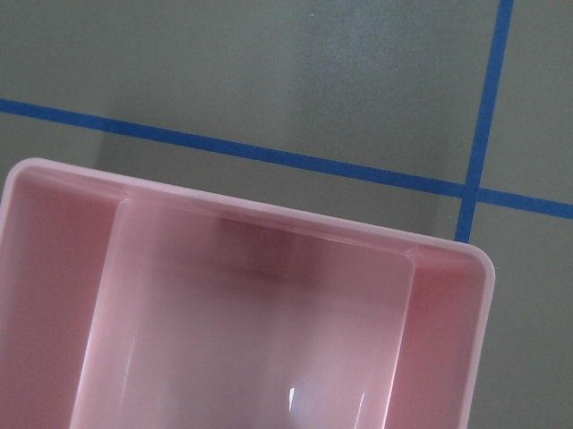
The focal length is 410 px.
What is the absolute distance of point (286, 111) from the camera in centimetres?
31.0

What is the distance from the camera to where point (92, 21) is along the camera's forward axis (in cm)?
32.0

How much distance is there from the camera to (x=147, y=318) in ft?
1.006

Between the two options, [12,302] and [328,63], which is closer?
[12,302]

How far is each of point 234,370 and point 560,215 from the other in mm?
262

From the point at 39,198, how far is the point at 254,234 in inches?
5.44

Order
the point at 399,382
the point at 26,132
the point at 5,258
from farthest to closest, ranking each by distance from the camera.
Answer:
1. the point at 26,132
2. the point at 399,382
3. the point at 5,258

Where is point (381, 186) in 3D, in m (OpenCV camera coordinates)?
(0.069, -0.020, 0.305)

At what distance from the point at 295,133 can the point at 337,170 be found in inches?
1.66

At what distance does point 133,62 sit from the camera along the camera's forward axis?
31.8 centimetres

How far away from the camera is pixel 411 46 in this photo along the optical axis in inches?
12.10

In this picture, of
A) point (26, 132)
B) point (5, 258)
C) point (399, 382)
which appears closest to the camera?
point (5, 258)

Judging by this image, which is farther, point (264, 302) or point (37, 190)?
point (264, 302)

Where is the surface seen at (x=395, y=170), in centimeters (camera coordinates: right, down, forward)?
(7.9, -3.2, 30.5)

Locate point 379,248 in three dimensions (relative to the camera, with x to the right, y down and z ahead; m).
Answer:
(0.066, 0.025, 0.299)

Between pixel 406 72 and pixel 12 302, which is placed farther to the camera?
pixel 406 72

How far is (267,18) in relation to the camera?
0.314 m

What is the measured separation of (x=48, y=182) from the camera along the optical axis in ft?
0.758

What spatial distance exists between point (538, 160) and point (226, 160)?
228 mm

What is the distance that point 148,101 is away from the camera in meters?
0.316

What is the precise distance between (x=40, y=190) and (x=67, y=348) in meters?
0.121

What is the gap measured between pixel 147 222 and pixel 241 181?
7.7 cm

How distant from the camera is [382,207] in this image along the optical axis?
30.4 cm
